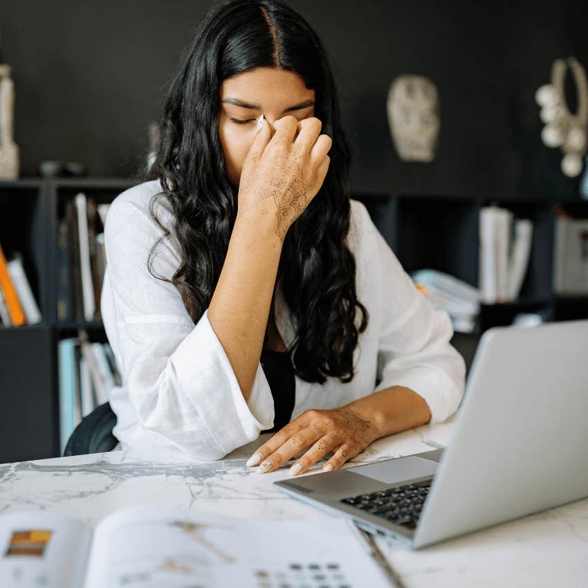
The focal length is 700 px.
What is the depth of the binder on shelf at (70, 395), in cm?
210.5
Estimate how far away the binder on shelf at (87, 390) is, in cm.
211.1
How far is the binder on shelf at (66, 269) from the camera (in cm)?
208.0
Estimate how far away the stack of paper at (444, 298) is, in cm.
257.0
